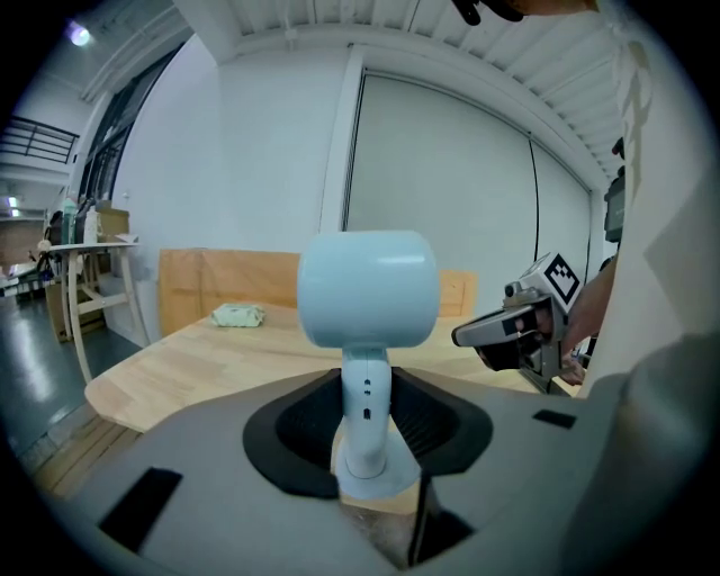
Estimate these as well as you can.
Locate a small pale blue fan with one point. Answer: (367,290)
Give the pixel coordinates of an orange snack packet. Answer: no orange snack packet in this image
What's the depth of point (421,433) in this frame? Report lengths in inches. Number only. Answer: 2.7
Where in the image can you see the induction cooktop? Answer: not found
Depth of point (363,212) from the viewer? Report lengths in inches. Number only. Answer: 41.5
